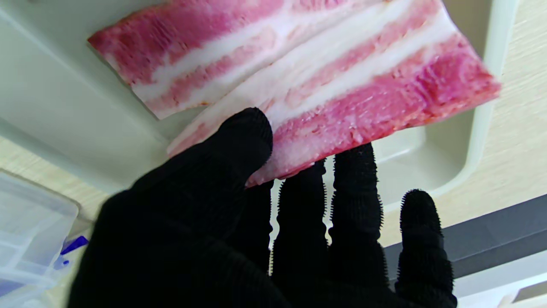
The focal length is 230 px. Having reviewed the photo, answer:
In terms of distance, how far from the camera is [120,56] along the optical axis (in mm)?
125

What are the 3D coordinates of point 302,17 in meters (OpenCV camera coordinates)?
(0.012, -0.069, 0.117)

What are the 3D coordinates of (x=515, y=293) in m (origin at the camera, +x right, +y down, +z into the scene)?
(0.314, 0.183, 0.301)

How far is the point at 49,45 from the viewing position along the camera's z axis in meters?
0.118

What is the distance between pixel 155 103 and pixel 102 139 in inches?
1.49

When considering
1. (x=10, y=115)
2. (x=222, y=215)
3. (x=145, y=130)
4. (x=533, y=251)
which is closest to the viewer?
(x=222, y=215)

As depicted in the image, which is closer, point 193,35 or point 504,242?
point 193,35

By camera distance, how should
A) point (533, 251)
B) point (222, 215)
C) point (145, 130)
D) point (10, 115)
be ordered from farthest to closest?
1. point (533, 251)
2. point (145, 130)
3. point (10, 115)
4. point (222, 215)

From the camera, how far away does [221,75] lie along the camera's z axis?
13.7cm

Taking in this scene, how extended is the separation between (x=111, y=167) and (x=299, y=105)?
123 millimetres

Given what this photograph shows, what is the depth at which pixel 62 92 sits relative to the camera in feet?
0.406

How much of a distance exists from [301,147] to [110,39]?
113 mm

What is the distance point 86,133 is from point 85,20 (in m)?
0.059

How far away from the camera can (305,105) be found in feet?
0.379

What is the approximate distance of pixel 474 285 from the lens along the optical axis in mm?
317

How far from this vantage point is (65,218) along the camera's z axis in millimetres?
201

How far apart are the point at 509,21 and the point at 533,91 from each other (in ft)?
0.484

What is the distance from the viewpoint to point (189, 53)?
129mm

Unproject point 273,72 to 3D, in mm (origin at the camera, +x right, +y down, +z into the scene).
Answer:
(-2, -43, 121)

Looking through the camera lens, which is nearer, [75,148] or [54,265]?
[75,148]

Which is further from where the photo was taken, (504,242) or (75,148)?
(504,242)

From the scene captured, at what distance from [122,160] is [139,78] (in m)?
0.054

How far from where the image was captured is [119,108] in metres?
0.147
